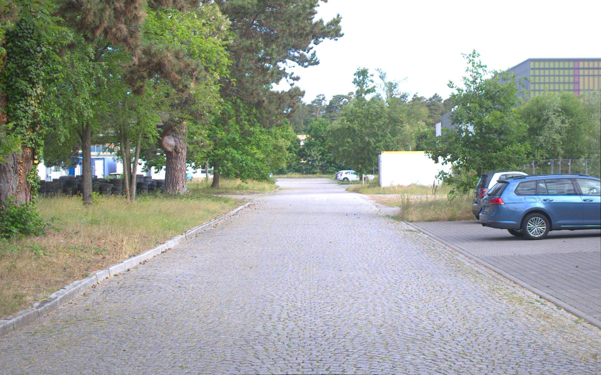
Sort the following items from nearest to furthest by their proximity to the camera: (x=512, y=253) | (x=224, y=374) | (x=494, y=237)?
(x=224, y=374), (x=512, y=253), (x=494, y=237)

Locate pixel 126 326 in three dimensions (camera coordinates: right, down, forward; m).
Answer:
(-1.75, 1.45, 10.96)

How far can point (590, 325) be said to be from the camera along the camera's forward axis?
11.5 meters

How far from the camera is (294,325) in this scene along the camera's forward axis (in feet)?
35.4

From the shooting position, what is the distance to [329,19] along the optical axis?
43.8 meters

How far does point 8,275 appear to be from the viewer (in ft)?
46.0

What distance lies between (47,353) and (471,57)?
2873 centimetres

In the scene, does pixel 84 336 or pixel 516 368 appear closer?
pixel 516 368

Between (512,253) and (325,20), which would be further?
(325,20)

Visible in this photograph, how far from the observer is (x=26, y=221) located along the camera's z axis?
18.6 meters

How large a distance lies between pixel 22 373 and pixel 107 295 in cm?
552

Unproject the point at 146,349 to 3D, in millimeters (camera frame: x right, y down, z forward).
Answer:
(-1335, 1452, 9420)

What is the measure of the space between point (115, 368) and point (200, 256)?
11628 millimetres

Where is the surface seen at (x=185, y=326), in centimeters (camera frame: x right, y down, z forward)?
(-114, 144, 1087)

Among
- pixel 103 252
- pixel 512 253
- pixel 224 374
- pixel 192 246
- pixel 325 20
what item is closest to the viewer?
pixel 224 374

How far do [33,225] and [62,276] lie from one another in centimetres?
456

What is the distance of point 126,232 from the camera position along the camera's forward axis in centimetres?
2266

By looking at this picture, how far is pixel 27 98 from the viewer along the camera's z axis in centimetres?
1902

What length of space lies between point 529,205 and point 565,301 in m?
11.0

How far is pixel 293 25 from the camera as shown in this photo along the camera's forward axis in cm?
4115

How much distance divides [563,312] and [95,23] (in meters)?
11.8

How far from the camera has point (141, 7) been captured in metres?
15.5

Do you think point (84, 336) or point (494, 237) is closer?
point (84, 336)
